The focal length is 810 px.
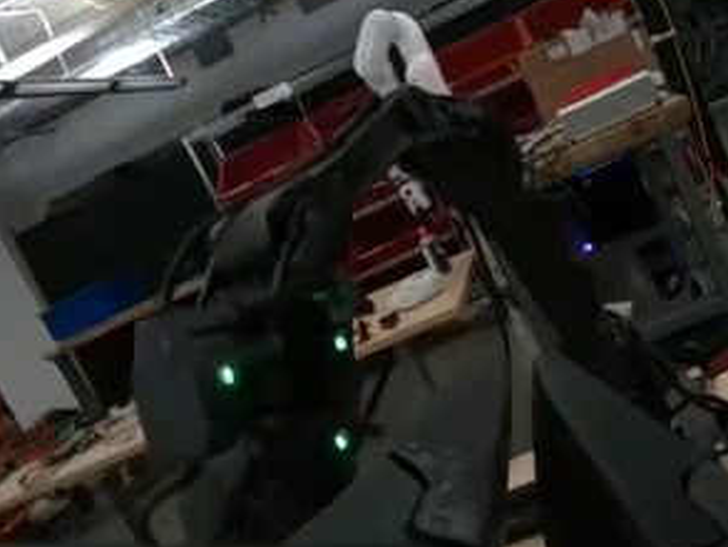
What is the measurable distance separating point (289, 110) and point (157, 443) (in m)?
4.636

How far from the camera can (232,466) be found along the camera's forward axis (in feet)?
1.430

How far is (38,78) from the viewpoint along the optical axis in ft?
16.378

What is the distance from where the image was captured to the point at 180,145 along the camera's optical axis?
5.141 m

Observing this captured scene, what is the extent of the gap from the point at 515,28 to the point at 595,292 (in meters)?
2.900

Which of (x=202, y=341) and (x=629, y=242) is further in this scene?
(x=629, y=242)

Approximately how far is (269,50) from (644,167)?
2.881m

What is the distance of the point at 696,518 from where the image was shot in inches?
2.38

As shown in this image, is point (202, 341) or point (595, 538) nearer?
point (595, 538)

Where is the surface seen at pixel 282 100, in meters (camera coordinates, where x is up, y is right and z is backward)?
(1.042, -0.479, -4.924)

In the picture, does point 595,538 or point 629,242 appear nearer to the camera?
point 595,538

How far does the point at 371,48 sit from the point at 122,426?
5.077 feet

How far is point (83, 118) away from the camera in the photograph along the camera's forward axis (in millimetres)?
5344

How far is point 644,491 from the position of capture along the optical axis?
6.6cm

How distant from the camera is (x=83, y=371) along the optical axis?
16.421 ft

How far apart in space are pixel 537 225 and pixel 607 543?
64.2cm

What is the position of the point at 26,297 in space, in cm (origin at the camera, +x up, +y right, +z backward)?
(-14.6, -209.9, -532.0)

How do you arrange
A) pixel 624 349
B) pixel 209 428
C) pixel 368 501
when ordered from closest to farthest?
pixel 368 501 → pixel 209 428 → pixel 624 349

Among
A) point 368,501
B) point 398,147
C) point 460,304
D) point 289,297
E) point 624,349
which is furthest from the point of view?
point 460,304

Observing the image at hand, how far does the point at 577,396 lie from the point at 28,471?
313.7cm

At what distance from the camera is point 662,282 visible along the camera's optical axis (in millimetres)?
3129

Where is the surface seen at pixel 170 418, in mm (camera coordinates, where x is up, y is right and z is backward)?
(-75, -98, -431)

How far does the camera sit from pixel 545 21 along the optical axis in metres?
3.405
